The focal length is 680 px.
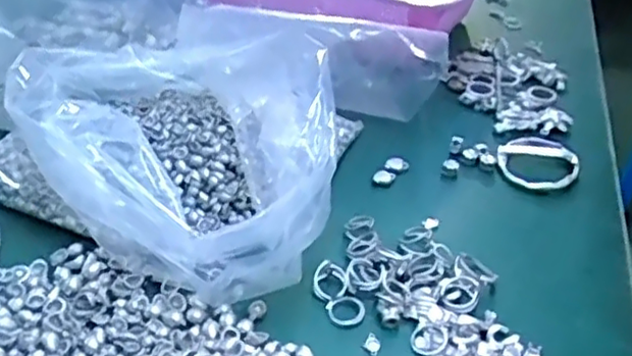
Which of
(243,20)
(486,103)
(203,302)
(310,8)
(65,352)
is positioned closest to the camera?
(65,352)

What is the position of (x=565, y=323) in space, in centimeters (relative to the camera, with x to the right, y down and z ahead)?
(14.1, 8.3, 38.5)

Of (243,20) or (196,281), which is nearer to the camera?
(196,281)

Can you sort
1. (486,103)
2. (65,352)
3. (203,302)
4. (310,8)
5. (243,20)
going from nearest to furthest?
(65,352) < (203,302) < (243,20) < (486,103) < (310,8)

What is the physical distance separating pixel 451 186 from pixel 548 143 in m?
0.085

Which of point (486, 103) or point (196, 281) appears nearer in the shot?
point (196, 281)

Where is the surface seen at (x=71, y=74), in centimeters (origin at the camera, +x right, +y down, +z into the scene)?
(-16.1, -6.8, 45.4)

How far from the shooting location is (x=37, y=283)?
0.391 m

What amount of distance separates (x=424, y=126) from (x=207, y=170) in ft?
0.592

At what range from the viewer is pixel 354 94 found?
0.530 m

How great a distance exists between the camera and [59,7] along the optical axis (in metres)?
0.583

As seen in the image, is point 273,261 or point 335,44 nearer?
point 273,261

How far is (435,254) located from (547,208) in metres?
0.104

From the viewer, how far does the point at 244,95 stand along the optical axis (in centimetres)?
48.8

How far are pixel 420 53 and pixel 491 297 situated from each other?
19.2 cm

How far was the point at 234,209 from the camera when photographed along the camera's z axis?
0.437 metres

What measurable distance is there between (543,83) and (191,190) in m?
0.318

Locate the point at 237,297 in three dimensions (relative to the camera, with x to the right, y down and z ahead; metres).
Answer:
(-0.045, 0.068, 0.395)

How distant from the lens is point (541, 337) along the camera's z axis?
37.4 centimetres

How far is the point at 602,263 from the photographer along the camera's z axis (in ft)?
1.387

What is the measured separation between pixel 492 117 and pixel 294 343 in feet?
0.892

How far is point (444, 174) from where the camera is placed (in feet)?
1.637

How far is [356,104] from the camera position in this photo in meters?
0.537
